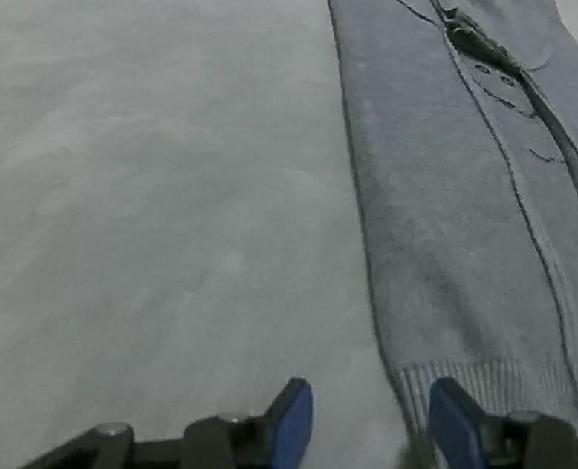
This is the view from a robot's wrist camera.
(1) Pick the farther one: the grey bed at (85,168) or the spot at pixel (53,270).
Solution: the grey bed at (85,168)
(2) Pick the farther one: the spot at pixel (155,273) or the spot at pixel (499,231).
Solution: the spot at pixel (499,231)
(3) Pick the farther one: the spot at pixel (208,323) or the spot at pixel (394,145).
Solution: the spot at pixel (394,145)
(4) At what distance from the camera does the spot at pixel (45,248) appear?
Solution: approx. 17.3cm
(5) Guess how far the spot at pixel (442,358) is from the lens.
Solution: approx. 19.1cm
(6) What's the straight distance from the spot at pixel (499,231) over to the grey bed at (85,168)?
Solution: approx. 18.6cm
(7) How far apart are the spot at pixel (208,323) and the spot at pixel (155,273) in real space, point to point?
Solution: approx. 2.5cm
